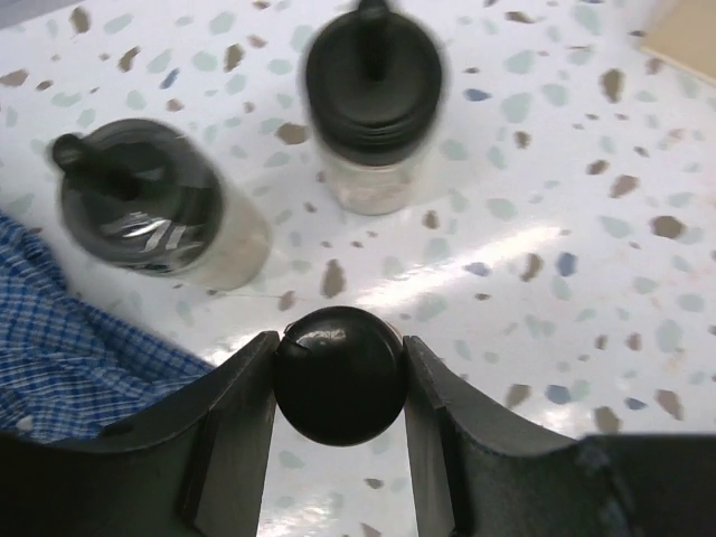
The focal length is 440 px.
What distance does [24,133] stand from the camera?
0.295m

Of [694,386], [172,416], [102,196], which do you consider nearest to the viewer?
[172,416]

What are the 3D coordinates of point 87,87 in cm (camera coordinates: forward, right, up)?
(29.9, -19.2, 12.8)

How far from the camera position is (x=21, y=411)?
0.237 metres

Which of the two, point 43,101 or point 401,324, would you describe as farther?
point 43,101

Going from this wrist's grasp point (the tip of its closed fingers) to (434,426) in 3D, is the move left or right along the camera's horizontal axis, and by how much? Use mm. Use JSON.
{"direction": "right", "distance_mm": 22}

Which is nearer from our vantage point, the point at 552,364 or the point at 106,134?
the point at 106,134

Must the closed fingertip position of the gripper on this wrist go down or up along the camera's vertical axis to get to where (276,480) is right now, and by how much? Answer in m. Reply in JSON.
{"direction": "down", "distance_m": 0.102}

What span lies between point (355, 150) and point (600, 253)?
184 millimetres

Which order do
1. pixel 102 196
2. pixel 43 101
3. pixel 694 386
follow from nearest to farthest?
pixel 102 196 < pixel 694 386 < pixel 43 101

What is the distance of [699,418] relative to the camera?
0.863 ft

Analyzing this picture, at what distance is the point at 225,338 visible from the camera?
0.902 feet

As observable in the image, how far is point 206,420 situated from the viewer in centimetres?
7.7

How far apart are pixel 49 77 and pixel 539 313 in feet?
1.207

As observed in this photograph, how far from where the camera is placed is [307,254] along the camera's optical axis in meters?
0.281

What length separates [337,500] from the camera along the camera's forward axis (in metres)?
0.261

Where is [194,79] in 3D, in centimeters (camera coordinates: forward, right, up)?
(29.8, -11.8, 13.2)

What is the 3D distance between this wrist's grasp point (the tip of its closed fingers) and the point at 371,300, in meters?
0.129

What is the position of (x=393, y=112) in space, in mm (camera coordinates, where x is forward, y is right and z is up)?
(176, 11, 65)

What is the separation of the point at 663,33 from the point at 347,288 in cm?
26.0

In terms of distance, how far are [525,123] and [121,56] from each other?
11.11 inches

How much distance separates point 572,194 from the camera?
0.282 meters

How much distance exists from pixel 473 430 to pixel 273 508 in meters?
0.235

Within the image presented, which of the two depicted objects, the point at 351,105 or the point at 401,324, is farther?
the point at 401,324

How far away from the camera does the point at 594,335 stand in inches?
10.66

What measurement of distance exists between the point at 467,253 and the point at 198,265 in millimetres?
162

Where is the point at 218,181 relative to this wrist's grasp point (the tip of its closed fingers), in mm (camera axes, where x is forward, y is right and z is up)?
(42, -56, 64)
